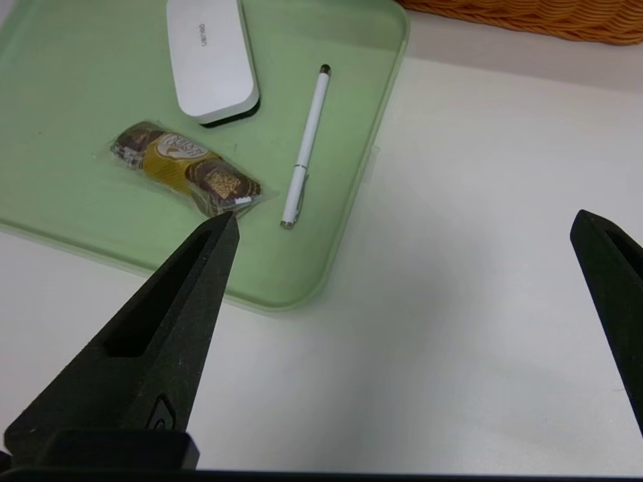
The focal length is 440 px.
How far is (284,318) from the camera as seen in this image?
29.9 centimetres

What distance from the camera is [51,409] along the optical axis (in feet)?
0.22

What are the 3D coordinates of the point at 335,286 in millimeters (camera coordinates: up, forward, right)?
(-31, 298, 11)

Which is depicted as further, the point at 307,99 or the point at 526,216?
the point at 307,99

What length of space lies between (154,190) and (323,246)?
0.15 m

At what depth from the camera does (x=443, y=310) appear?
10.85 inches

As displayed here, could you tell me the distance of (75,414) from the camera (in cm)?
6.5

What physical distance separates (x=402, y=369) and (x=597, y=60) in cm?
26.9

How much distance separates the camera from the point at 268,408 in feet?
0.93

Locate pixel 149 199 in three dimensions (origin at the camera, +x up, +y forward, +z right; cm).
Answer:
(3.2, 35.3, -13.3)

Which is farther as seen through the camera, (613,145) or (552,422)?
(613,145)

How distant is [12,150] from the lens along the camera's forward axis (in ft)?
1.32

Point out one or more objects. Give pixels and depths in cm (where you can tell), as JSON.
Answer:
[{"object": "snack", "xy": [185, 167], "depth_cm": 31.0}, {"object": "orange basket", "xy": [556, 16]}, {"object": "tray", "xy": [35, 101], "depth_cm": 41.5}]

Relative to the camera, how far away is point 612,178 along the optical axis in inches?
10.85

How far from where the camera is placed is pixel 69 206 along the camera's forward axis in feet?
1.21

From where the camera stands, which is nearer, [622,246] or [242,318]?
[622,246]

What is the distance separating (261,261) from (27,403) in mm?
192

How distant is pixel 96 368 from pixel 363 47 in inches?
13.35
